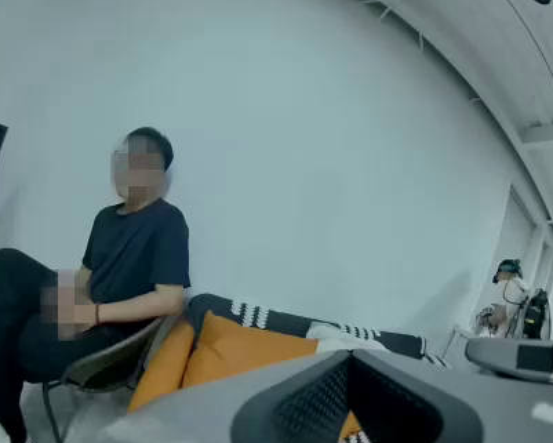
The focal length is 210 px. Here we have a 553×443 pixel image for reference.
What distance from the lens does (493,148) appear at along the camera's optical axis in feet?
3.943

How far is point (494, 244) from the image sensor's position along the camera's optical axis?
1219mm

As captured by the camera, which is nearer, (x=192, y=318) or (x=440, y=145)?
(x=192, y=318)

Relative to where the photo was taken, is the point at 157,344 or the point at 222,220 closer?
the point at 157,344

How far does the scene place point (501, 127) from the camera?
4.030 ft

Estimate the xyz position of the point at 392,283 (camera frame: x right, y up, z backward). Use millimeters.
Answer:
(673, -369, -1064)

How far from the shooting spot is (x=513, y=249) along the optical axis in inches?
60.29

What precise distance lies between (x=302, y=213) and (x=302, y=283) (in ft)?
1.133

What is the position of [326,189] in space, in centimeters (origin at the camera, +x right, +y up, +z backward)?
(23.9, 16.0, -101.1)

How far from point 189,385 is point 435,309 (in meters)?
1.534

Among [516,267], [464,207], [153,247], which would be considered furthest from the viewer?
[464,207]

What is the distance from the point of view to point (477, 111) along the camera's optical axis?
1172 millimetres

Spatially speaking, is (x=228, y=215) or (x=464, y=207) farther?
(x=464, y=207)

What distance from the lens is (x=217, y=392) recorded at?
6.2cm

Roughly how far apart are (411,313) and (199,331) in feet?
4.084

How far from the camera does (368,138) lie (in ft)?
3.413

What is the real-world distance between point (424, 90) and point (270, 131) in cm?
111.8

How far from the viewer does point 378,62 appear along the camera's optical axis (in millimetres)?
1045

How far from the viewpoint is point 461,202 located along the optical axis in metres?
1.139

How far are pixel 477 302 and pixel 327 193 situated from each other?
5.721 ft

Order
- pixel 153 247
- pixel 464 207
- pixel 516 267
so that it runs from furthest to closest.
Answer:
pixel 464 207 > pixel 516 267 > pixel 153 247

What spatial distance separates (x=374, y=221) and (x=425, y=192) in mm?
444

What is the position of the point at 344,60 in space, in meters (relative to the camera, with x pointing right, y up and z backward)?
(0.322, 0.944, -1.019)
